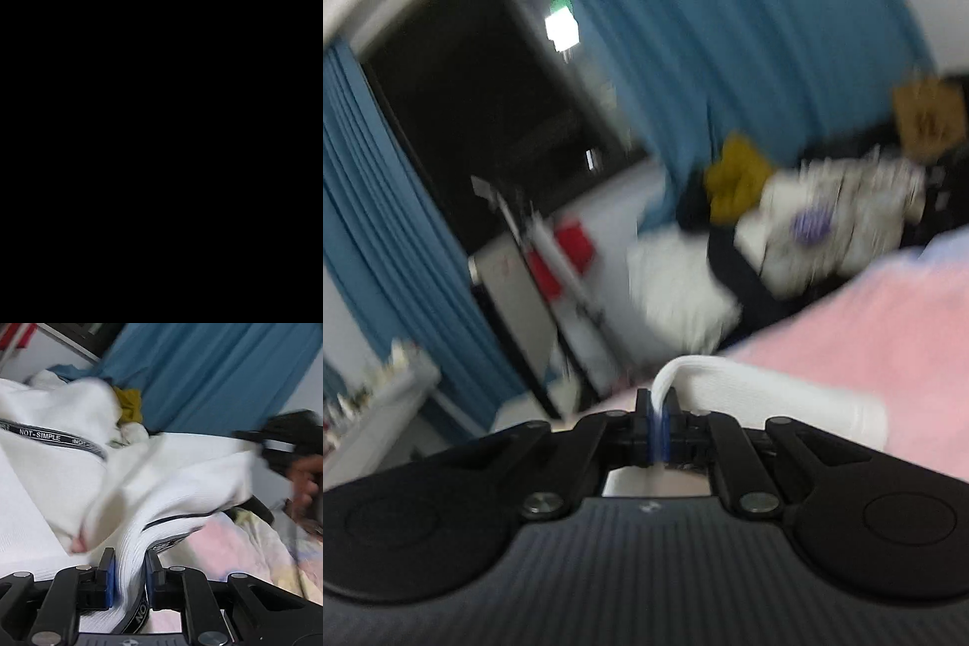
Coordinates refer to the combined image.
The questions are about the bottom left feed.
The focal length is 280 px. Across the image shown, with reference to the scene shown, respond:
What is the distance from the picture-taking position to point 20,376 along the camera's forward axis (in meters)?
1.501

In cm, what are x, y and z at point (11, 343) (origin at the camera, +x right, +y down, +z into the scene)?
(-73.6, -71.8, 116.4)

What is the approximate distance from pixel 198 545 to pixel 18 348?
148.1 cm

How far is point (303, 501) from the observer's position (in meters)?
0.334

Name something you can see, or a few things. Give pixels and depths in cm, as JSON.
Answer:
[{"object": "stand", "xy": [0, 325], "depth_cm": 76.8}]

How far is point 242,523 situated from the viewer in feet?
3.736

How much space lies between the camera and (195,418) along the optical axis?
6.653 ft

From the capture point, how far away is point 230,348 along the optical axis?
6.124ft

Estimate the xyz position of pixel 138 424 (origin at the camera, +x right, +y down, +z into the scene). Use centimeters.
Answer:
(-11.2, -29.3, 139.3)

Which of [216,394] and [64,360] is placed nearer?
[64,360]

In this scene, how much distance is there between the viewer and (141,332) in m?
1.566

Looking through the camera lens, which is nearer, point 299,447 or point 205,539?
point 299,447

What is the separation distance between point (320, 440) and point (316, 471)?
4.5cm

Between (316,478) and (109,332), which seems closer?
(316,478)

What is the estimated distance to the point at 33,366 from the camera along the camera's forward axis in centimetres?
151.4

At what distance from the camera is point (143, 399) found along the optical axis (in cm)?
181.3

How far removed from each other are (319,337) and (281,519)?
1749 mm

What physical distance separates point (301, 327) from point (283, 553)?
2.081 m
